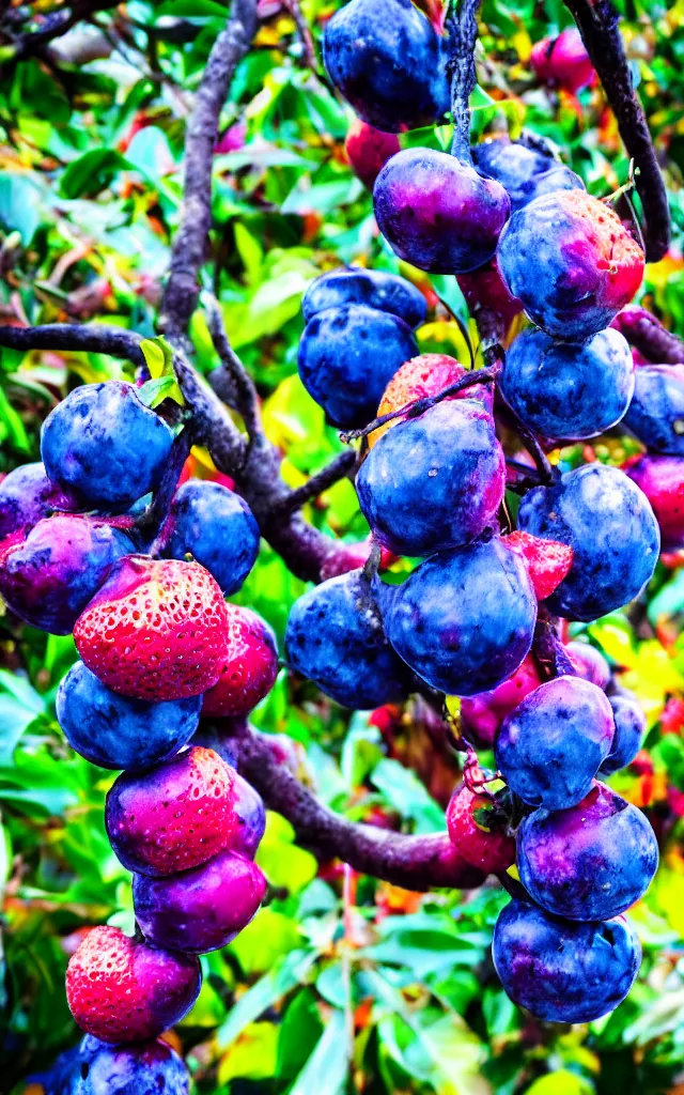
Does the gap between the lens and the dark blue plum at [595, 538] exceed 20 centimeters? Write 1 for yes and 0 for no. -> 1
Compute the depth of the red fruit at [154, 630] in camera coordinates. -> Somewhere near 37.0 centimeters.
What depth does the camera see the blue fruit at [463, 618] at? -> Looks like 35.2 centimeters.
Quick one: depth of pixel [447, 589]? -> 35.6 centimeters, roughly.
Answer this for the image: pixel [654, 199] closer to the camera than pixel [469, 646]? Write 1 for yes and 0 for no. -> 0
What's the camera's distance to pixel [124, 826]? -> 39.5 centimeters, roughly.
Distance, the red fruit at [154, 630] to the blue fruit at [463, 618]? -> I'd say 8.1 centimeters.
